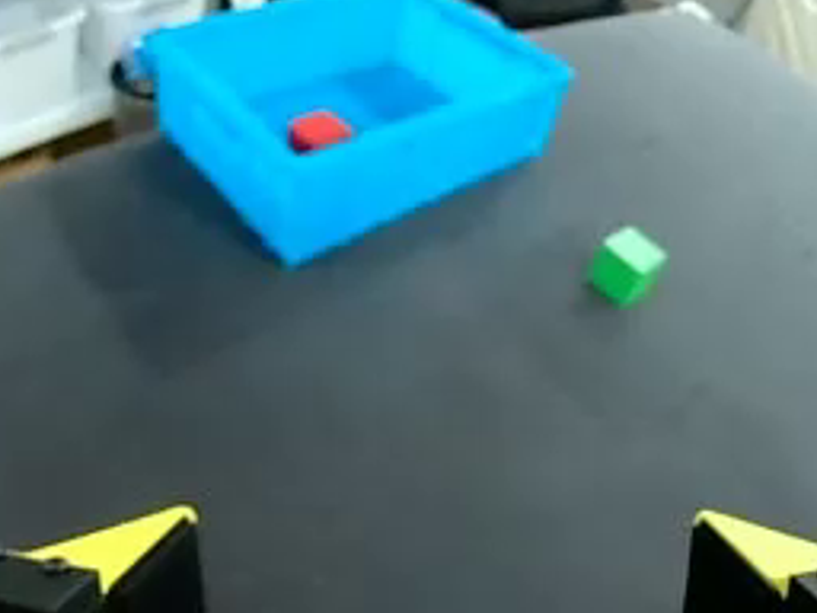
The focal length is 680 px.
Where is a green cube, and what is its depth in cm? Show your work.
Location: (630, 266)
Edges: (604, 298), (646, 234)
Span in the image = sqrt((646 - 604)^2 + (298 - 234)^2) = 77 px
True span: about 4.6 cm
Depth = focal length * true span / span in the image = 680 * 4.6 / 77 = 40.6 cm
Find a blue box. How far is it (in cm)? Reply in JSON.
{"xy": [384, 170], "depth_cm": 36.1}
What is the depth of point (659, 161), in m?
0.524
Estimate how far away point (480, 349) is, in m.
0.342
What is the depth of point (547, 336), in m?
0.357
